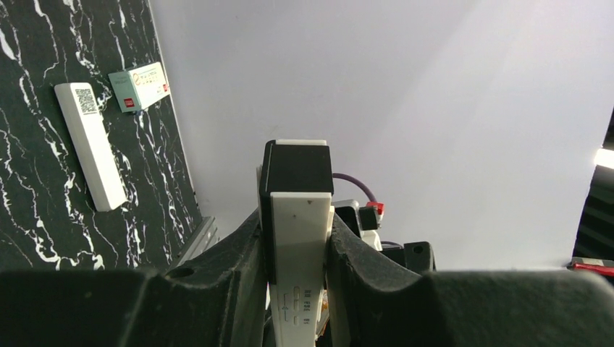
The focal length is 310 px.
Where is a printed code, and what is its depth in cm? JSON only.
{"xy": [88, 105], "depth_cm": 35.3}
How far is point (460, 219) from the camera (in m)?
0.798
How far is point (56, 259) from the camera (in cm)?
30.8
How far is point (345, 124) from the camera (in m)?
0.717
